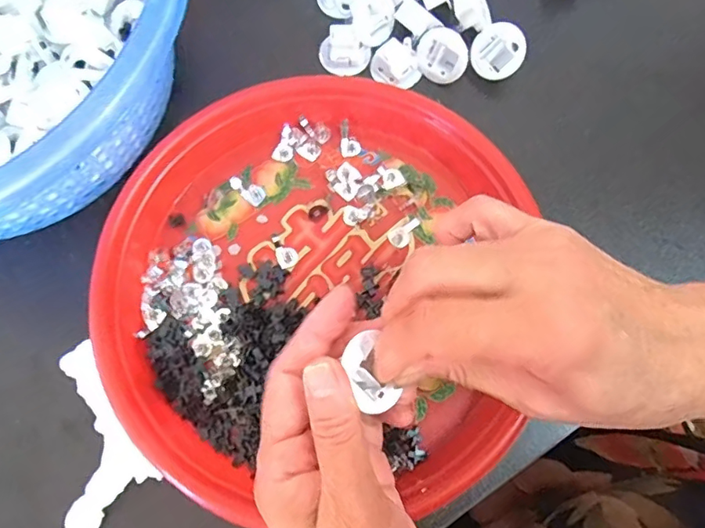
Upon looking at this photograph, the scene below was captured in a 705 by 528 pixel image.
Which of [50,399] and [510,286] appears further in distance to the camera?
[50,399]

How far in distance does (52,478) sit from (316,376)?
182 mm

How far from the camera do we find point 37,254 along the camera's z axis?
0.312 m

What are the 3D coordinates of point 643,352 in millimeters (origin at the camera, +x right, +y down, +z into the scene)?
(98, 30, 178)

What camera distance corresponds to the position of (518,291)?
0.177m

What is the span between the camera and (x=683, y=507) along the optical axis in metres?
0.287

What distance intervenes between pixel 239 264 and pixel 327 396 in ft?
0.413

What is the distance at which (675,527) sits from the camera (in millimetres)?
278

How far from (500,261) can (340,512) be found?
10.6 centimetres

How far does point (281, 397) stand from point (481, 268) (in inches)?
3.72

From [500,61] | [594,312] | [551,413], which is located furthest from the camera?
[500,61]

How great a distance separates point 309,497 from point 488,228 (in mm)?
128

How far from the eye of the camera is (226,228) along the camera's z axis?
1.014 ft

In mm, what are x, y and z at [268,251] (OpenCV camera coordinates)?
(-49, -7, 305)

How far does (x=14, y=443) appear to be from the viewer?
0.943 ft

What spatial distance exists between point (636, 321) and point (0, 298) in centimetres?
32.6

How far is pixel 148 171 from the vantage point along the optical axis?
11.86 inches

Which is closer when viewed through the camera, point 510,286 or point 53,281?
point 510,286

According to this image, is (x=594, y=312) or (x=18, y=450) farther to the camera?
(x=18, y=450)

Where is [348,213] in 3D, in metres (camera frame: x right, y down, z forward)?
(-0.002, -0.030, 0.312)

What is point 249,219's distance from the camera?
31.1 centimetres

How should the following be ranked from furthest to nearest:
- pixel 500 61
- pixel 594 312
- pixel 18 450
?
pixel 500 61 → pixel 18 450 → pixel 594 312

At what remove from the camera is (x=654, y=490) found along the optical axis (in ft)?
0.982
